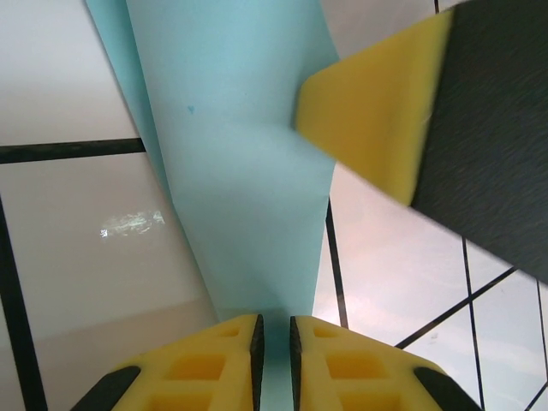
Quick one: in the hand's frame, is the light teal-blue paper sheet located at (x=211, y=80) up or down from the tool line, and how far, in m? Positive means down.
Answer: -0.062
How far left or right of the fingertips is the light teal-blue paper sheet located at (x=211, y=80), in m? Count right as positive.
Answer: -0.019
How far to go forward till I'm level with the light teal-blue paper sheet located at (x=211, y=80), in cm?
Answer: 3.4
